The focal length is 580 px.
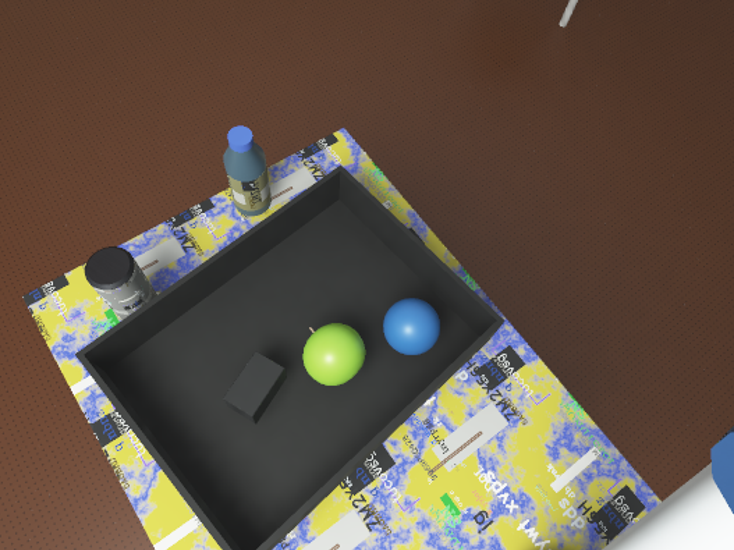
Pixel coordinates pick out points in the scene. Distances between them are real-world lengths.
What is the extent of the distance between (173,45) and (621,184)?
1599 millimetres

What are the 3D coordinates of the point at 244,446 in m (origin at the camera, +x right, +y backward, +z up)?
(-0.146, -0.695, -0.204)

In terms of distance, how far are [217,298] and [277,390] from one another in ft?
0.492

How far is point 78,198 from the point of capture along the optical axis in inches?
68.64

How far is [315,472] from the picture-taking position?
68.8 centimetres

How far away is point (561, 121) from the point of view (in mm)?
2003

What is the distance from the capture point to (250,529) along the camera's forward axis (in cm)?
65.8

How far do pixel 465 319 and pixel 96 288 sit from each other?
45.0 cm

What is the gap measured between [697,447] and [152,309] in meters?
1.492

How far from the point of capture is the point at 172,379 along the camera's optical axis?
72.2 cm

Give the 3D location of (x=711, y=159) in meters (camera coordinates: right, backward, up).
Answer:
(1.175, -1.981, 0.394)

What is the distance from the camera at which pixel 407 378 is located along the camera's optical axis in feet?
2.442

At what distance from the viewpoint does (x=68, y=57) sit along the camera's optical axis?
1.967 metres

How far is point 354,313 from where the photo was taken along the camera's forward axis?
776 millimetres

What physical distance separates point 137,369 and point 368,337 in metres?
0.292

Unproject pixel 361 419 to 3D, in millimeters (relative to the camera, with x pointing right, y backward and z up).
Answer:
(-7, -718, -178)

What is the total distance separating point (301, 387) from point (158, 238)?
0.956 feet

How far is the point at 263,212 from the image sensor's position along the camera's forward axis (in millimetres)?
833
